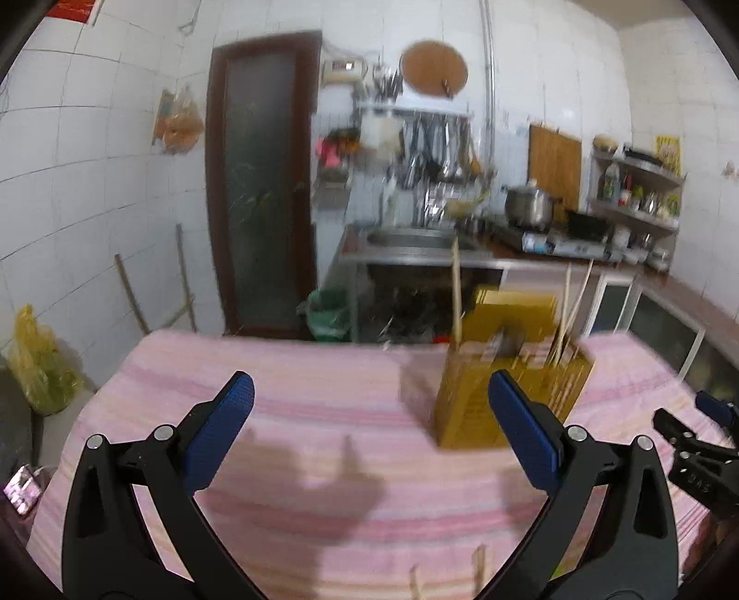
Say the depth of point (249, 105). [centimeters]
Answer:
About 120.2 centimeters.
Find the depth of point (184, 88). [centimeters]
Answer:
Point (184, 88) sits about 106.9 centimeters away.
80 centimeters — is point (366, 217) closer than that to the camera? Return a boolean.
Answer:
false
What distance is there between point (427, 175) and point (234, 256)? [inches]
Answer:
My estimate is 46.0 inches.
